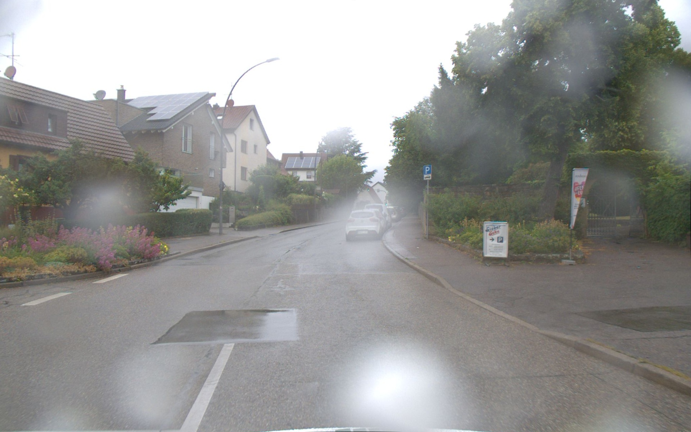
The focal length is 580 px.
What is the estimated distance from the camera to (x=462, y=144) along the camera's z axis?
28.0 meters

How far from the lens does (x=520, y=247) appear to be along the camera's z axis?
53.0 ft

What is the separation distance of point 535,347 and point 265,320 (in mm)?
3792

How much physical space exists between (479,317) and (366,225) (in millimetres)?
20182

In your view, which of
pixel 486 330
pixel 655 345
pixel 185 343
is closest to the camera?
pixel 655 345

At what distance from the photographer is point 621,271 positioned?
12.7m

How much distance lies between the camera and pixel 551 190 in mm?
21430

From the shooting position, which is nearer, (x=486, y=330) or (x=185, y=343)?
(x=185, y=343)

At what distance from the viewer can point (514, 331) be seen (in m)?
7.37

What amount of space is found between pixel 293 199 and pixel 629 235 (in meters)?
35.0

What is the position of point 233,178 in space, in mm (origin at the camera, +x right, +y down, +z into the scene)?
(-12393, -3379, 61305)

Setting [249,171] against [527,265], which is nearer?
[527,265]

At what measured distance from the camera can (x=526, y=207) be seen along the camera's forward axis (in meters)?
22.2

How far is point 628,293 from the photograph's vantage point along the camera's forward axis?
9682 mm

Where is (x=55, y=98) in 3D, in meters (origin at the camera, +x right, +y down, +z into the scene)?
(-16.41, -6.02, 32.25)

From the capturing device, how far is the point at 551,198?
844 inches

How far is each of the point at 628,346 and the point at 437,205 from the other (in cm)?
1832

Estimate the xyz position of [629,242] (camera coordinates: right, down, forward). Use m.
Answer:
(10.03, 1.01, 20.92)

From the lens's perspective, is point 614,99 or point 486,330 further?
point 614,99

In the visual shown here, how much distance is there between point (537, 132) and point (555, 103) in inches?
48.7

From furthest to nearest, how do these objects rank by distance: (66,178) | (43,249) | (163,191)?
(163,191), (66,178), (43,249)

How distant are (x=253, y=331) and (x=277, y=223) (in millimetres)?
40962

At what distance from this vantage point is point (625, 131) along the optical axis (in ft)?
108
